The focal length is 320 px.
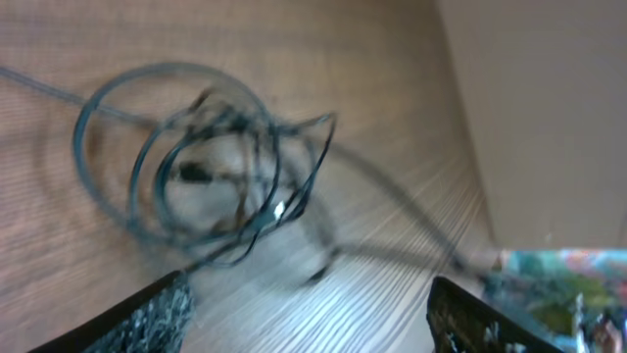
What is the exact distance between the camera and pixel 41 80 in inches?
6.70

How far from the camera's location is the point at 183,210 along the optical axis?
0.712ft

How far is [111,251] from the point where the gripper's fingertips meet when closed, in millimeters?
146

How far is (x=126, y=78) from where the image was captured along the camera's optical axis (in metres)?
0.202

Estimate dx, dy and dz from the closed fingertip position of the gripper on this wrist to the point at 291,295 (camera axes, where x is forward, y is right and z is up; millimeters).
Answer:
(180, -19, -68)

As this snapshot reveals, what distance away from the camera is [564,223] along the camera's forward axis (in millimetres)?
660

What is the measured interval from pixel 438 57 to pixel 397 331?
0.525 metres

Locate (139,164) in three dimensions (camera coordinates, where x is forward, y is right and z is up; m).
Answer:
(0.200, -0.111, 0.008)

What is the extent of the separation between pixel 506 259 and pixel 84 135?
90.2 cm

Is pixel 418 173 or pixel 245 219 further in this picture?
pixel 418 173

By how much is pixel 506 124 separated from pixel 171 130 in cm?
70.3

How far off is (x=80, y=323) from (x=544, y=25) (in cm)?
78.9

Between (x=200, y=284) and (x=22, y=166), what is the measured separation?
12.1 cm

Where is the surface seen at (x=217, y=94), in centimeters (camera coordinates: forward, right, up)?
(25.0, -7.6, 6.5)

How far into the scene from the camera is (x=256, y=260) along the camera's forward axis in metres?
0.254

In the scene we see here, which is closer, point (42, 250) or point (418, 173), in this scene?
point (42, 250)

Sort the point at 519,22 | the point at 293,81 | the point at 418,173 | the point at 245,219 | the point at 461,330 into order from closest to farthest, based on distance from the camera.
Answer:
the point at 461,330 → the point at 245,219 → the point at 293,81 → the point at 418,173 → the point at 519,22

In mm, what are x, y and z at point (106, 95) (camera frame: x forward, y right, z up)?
(192, -127, 50)

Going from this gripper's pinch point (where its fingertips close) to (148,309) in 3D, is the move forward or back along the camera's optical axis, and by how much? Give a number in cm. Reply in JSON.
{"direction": "back", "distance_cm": 2.4}

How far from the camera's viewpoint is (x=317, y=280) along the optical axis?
30.0 centimetres

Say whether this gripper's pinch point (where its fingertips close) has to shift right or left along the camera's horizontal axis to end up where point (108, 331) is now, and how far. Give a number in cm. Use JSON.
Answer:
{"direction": "left", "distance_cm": 3.8}

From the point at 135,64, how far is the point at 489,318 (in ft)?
0.766

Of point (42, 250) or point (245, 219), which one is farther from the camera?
point (245, 219)

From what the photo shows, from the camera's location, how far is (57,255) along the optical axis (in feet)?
0.539

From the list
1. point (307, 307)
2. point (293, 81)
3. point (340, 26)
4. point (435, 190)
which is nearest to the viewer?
point (307, 307)

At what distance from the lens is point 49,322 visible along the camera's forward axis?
15.8 cm

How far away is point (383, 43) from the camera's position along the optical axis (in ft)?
1.549
